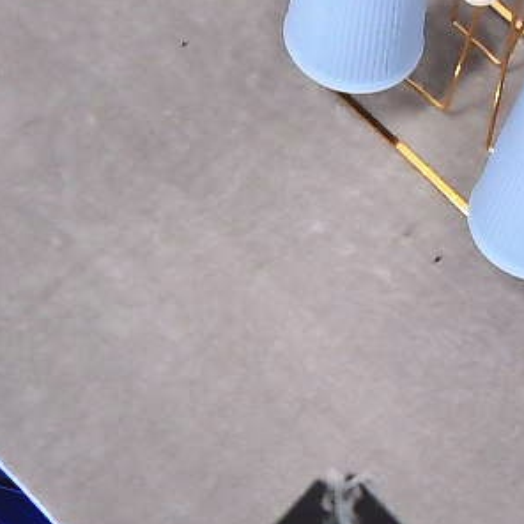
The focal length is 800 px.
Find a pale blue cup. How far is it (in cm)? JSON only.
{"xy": [356, 11], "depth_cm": 41.2}
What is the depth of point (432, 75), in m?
0.52
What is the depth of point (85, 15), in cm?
51.4
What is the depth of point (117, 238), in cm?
46.8
